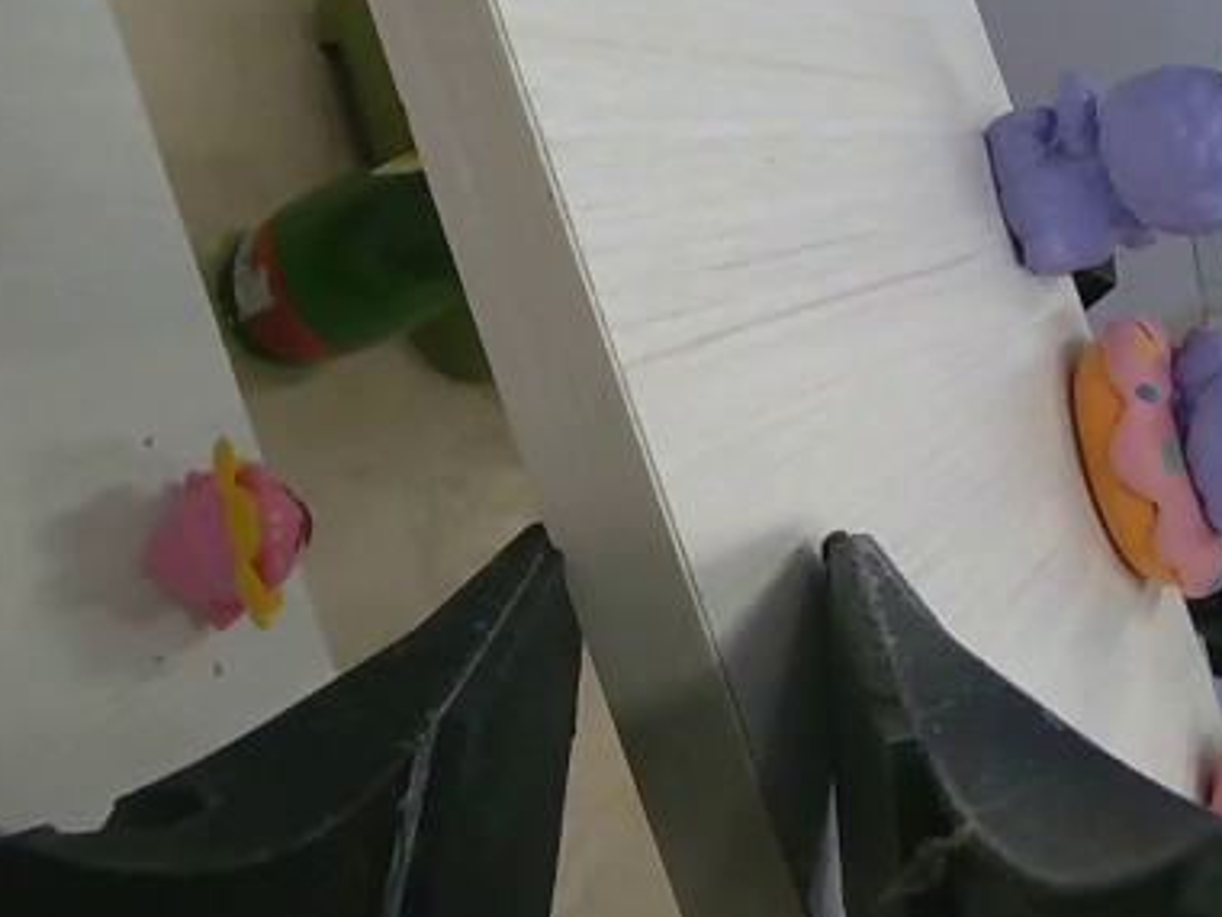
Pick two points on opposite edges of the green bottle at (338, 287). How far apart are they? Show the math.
True size ≈ 6.6 cm
Opposite edges: (306, 196), (360, 348)
Size in pixels = √((360 − 306)² + (348 − 196)²) = 161 px
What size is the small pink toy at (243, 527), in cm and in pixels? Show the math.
True size ≈ 4.7 cm
Opposite edges: (187, 603), (278, 482)
Size in pixels = √((278 − 187)² + (603 − 482)²) = 151 px
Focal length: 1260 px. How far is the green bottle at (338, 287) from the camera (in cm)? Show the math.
Depth = focal length × true size ÷ size in pixels = 1260 × 6.6 ÷ 161 = 51.7 cm
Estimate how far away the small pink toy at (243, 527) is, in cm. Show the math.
Depth = focal length × true size ÷ size in pixels = 1260 × 4.7 ÷ 151 = 39.2 cm
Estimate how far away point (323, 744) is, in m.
0.081
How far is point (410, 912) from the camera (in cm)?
6.7
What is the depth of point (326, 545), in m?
0.523
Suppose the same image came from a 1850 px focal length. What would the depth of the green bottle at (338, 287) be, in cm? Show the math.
Depth = focal length × true size ÷ size in pixels = 1850 × 6.6 ÷ 161 = 75.8 cm
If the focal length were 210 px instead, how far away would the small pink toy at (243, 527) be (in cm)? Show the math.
Depth = focal length × true size ÷ size in pixels = 210 × 4.7 ÷ 151 = 6.5 cm
